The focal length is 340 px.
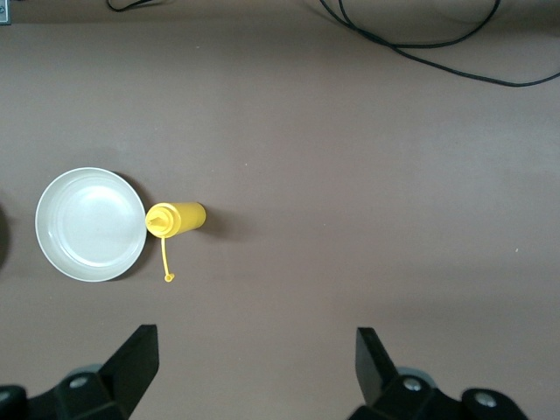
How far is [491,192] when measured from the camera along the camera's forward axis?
566mm

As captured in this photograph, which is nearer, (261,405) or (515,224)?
(515,224)

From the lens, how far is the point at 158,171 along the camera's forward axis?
59.1cm

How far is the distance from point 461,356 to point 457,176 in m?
0.311

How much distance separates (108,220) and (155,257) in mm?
103

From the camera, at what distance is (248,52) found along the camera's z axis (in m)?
0.574

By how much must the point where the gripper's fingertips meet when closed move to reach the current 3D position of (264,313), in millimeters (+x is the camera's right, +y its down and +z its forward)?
(-20, 120, 431)

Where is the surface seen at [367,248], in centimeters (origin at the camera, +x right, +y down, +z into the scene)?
(14.5, 6.4, 58.0)

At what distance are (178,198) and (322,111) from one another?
0.947ft

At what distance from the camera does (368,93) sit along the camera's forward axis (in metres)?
0.567

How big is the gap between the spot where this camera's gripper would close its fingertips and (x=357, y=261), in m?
0.442

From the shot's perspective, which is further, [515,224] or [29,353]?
[29,353]

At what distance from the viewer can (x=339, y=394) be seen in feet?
1.953

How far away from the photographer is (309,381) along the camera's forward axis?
59.7 centimetres

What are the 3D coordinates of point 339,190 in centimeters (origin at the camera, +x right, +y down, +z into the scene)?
(9.8, -3.6, 57.8)

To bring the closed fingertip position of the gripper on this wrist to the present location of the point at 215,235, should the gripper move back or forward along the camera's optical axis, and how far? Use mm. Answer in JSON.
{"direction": "forward", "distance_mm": 427}

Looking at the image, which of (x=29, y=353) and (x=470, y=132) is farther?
(x=29, y=353)

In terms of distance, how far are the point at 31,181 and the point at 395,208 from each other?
25.47 inches

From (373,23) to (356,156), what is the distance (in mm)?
223

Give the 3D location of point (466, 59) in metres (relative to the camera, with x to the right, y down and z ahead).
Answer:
(0.306, -0.253, 0.557)

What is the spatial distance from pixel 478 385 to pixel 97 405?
2.210 feet

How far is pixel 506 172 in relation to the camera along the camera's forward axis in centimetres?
56.3

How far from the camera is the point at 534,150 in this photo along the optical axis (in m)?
0.559

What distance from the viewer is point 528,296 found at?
571mm

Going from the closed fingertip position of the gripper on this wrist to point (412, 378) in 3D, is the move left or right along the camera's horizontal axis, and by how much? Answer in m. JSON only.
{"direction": "right", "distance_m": 0.052}
